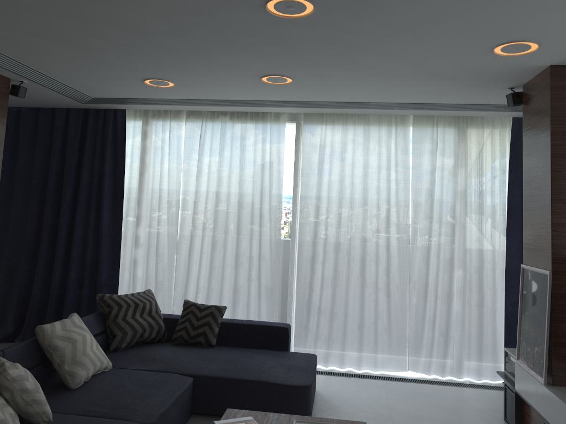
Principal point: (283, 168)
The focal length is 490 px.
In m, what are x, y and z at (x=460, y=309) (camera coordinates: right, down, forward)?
(1.71, 1.37, 4.73)

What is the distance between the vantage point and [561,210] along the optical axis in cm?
313

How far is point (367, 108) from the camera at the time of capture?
4707 millimetres

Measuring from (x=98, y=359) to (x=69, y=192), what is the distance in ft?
7.95

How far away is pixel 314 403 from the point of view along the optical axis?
3896 millimetres

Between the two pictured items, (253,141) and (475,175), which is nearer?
(475,175)

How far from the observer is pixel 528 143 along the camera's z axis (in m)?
3.56

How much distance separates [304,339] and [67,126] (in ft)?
11.3

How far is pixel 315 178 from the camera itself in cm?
506

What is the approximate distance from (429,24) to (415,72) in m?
0.88

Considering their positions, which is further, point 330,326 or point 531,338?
point 330,326

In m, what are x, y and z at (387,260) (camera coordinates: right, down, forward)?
(1.03, 0.91, 4.82)

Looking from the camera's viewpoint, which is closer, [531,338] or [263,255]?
[531,338]

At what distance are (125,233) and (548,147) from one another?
13.4ft

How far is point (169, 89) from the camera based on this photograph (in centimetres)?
434

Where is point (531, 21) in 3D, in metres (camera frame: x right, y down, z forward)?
(1.31, -0.77, 2.57)

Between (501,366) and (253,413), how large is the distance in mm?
2971

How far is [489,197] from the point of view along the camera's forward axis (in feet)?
15.8

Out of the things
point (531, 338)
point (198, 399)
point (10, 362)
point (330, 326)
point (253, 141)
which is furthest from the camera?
point (253, 141)

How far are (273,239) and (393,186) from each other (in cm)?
134

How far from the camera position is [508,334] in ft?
15.2

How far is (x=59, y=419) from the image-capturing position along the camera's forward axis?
8.76 ft

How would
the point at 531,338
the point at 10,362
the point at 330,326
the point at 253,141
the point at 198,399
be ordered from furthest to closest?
the point at 253,141, the point at 330,326, the point at 198,399, the point at 531,338, the point at 10,362
